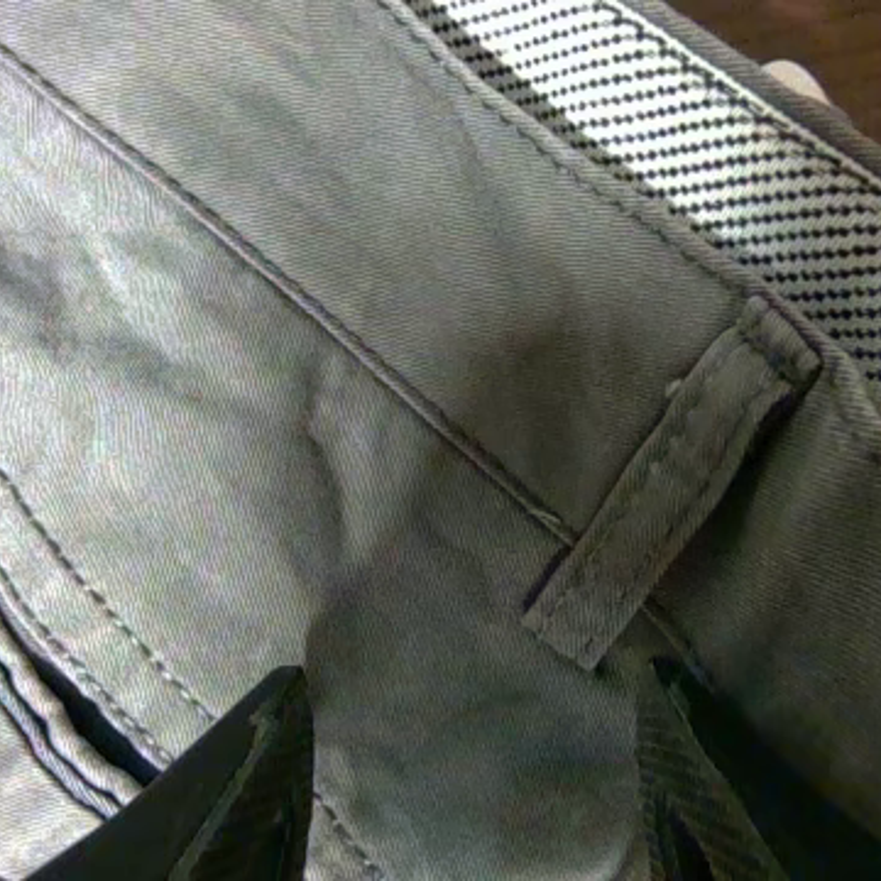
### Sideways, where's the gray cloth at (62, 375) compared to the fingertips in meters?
left 0.069

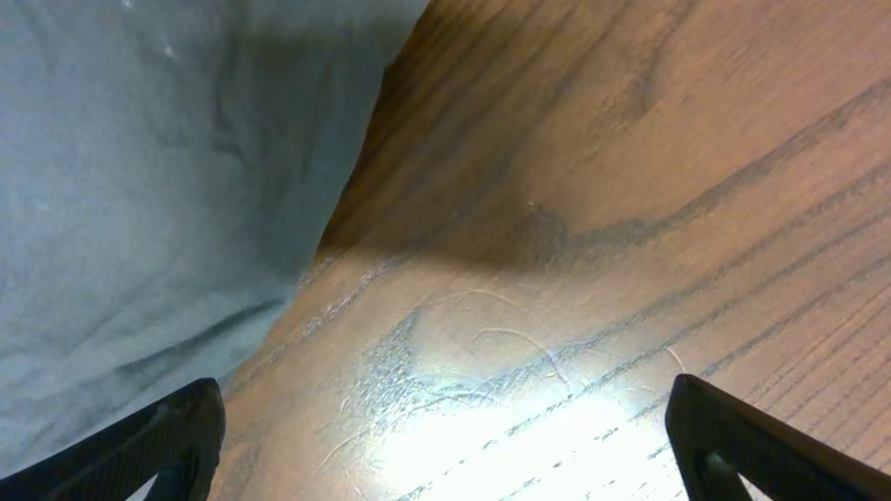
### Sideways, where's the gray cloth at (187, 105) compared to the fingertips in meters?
left 0.087

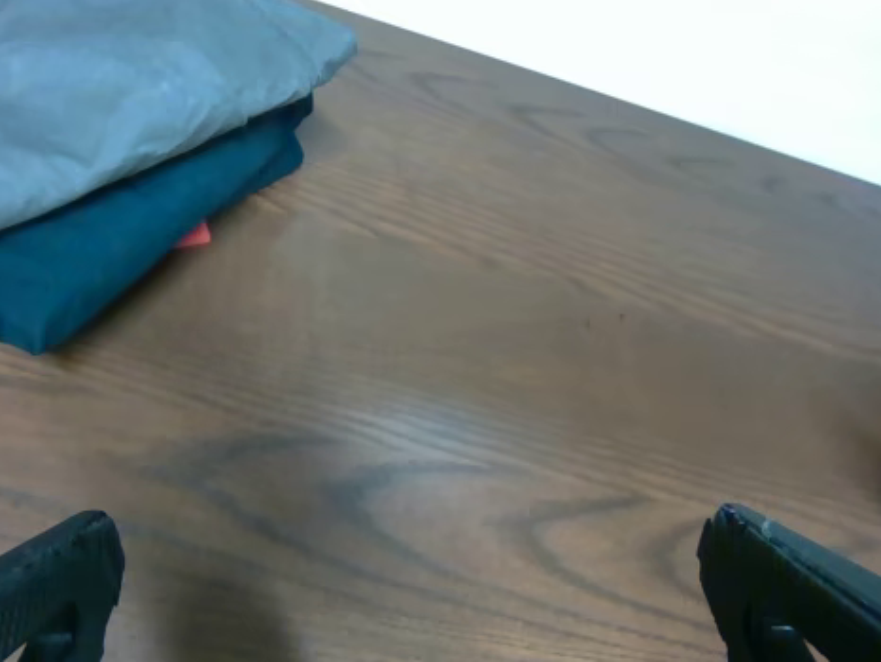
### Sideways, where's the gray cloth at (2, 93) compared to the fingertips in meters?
left 0.207

